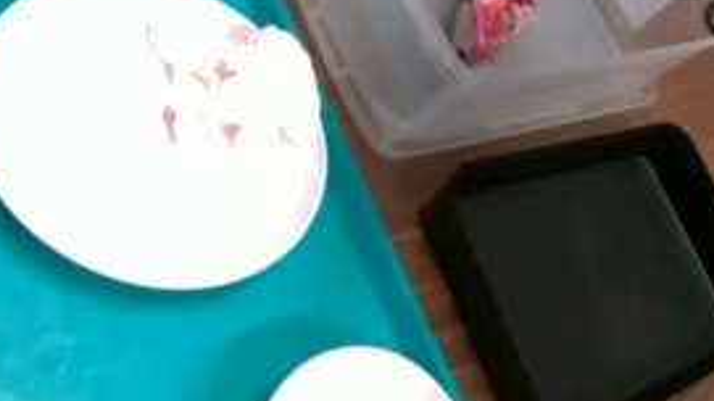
[request] Next: point [1, 193] or point [520, 38], which is closer to the camera?
[reply] Point [1, 193] is closer.
[request] Range to point [367, 143] (m)?
[reply] Its depth is about 0.557 m.
[request] How far is it from point [109, 373] over to point [1, 193] (m)?
[reply] Around 0.095 m, point to point.
